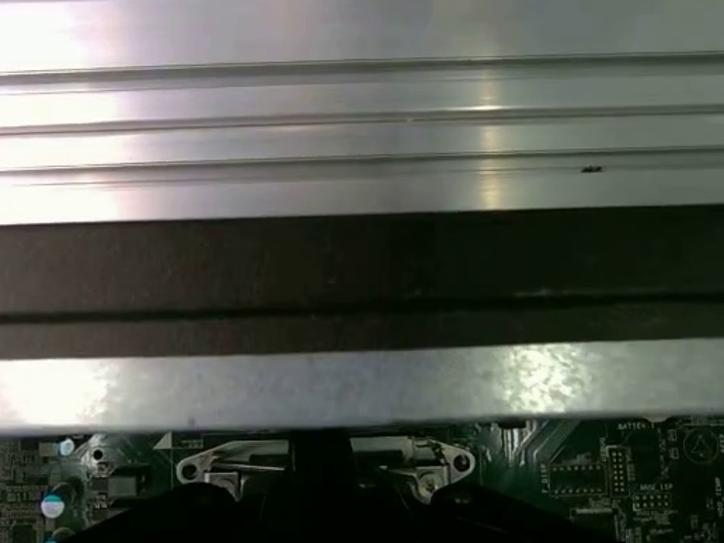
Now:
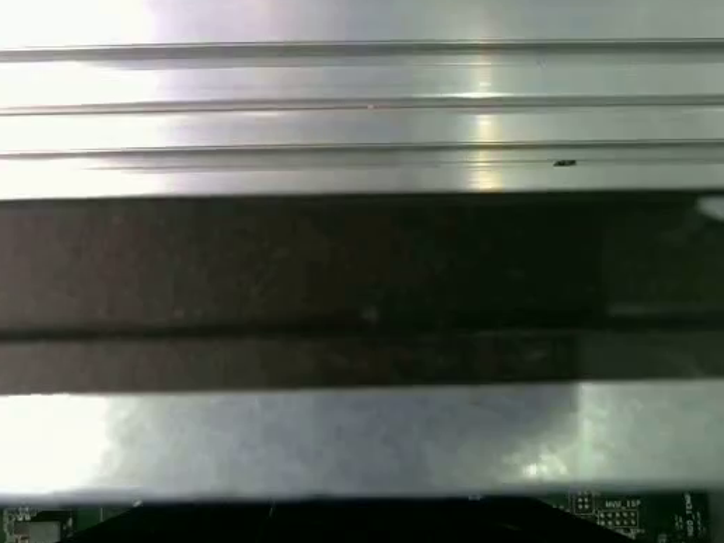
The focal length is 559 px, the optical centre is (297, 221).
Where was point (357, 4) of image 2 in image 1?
[391, 25]
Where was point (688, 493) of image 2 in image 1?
[716, 471]
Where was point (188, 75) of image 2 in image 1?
[235, 92]
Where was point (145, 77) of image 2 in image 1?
[194, 96]
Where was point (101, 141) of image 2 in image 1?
[154, 155]
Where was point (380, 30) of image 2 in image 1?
[414, 48]
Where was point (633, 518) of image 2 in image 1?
[666, 500]
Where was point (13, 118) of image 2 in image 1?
[71, 135]
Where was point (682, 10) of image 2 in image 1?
[698, 24]
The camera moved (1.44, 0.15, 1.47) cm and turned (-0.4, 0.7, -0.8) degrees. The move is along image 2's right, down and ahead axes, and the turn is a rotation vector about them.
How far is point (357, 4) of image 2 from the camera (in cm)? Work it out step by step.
In image 1: (391, 25)
Lens distortion: small
Corrected for the turn = (391, 25) rotated by (0.4, -0.7, 0.8) degrees = (387, 22)
Parallax in x = 387 - 357 = 30 px
Pixels from centre = 387 - 297 = 90 px
Depth = (focal length · move right - pixels from centre · move ahead) / parallax = (559 · 1.44 - 90 · 1.47) / 30 = (804.96 - 132.3) / 30 = 672.66 / 30 = 22.4 cm
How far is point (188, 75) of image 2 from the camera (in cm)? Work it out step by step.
In image 1: (235, 92)
Lens distortion: small
Corrected for the turn = (235, 92) rotated by (0.4, -0.7, 0.8) degrees = (230, 87)
Parallax in x = 230 - 188 = 42 px
Pixels from centre = 230 - 297 = -67 px
Depth = (focal length · move right - pixels from centre · move ahead) / parallax = (559 · 1.44 - (-67) · 1.47) / 42 = (804.96 - (-98.49)) / 42 = 903.45 / 42 = 21.5 cm
